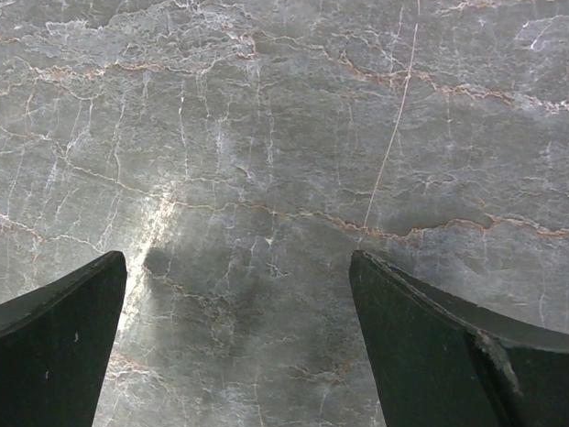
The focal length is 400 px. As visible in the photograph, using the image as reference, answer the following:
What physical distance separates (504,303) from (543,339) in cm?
9.1

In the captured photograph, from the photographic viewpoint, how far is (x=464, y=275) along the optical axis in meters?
0.16

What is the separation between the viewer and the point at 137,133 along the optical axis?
0.16 metres

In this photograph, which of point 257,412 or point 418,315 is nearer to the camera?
point 418,315

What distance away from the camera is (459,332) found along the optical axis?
0.263 feet

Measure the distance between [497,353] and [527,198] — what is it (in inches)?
4.24

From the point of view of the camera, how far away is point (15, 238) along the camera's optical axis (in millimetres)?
163

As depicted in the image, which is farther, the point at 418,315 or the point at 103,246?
the point at 103,246

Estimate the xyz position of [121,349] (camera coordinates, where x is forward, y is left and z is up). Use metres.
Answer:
(0.159, 0.069, -0.057)

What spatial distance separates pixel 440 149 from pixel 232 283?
0.10 metres

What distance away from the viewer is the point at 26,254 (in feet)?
0.54

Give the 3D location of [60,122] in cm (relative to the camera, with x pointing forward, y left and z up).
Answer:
(16.5, 10.0, 4.1)

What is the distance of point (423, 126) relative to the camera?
16.0 centimetres

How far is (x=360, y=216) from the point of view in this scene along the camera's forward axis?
0.521 feet

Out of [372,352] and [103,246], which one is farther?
[103,246]

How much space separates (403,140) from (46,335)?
5.39 inches

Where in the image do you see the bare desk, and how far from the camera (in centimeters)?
(240, 130), 16.2 centimeters

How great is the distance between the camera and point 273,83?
16.3 cm
